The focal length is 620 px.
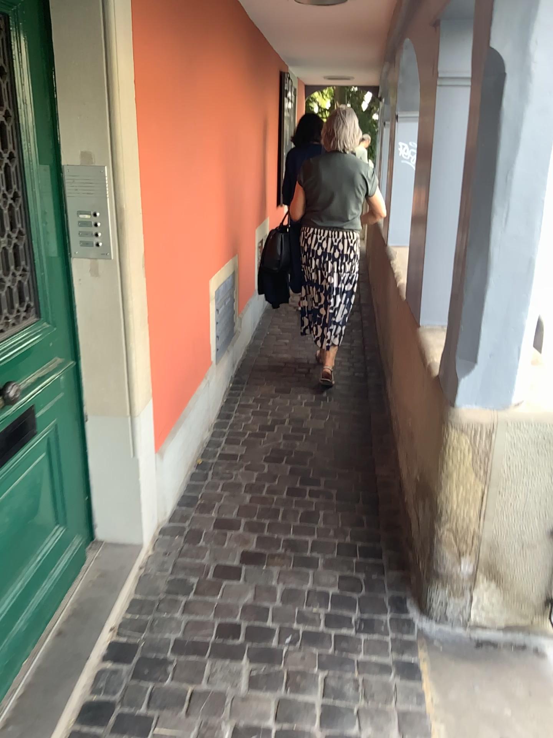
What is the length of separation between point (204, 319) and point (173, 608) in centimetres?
149

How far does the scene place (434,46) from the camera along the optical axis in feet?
7.60

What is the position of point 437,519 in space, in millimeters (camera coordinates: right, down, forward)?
(512, 498, 1941)

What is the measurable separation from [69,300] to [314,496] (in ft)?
4.45

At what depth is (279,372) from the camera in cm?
405

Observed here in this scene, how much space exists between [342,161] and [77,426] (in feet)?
7.83

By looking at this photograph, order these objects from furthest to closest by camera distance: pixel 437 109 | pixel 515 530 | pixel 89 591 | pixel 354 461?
pixel 354 461, pixel 437 109, pixel 89 591, pixel 515 530

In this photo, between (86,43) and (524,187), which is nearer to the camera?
(524,187)

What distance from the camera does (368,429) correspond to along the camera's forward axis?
3.34 meters

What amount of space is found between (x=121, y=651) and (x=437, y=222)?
1.93 metres

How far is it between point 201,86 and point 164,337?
1.24 metres

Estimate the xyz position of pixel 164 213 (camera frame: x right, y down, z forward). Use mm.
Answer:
(-407, -540, 2254)

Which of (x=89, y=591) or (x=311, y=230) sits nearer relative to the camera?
(x=89, y=591)

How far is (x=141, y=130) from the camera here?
79.0 inches

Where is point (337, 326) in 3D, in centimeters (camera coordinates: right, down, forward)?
(38, -22, 381)

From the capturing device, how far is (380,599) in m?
2.09

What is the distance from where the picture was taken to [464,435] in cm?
176

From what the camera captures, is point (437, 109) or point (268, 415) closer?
point (437, 109)

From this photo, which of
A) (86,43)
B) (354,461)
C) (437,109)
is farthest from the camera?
(354,461)

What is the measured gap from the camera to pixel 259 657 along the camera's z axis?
1842 millimetres

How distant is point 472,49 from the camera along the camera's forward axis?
1.56 meters

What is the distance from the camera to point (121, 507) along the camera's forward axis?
2.26 metres

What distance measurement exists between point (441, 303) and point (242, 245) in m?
2.18
